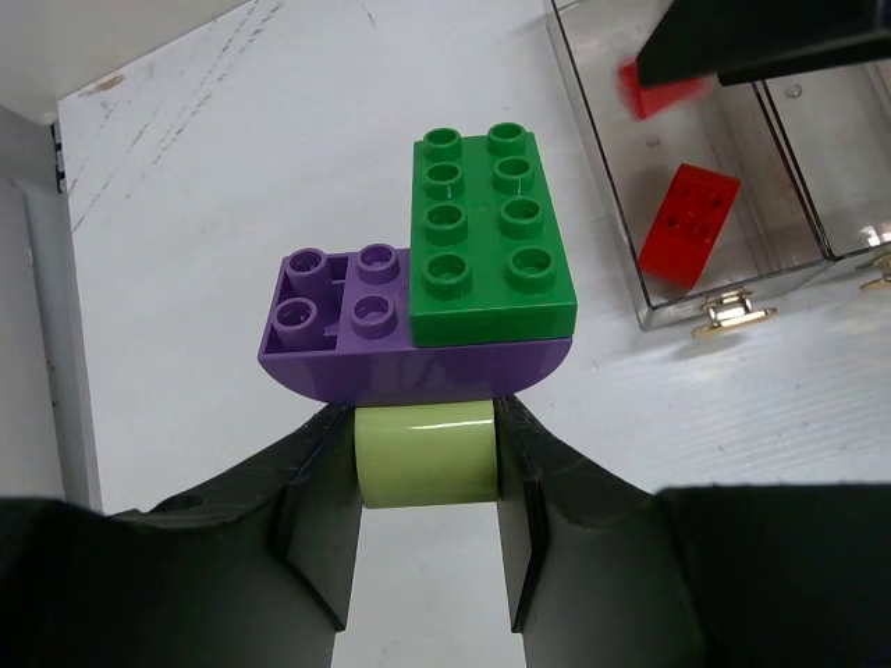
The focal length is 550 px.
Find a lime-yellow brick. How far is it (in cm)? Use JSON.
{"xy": [426, 466], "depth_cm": 12.2}
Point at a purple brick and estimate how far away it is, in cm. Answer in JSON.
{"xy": [334, 313], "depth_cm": 12.3}
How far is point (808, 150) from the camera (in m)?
0.301
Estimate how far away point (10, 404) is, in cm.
44.7
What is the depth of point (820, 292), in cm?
29.0
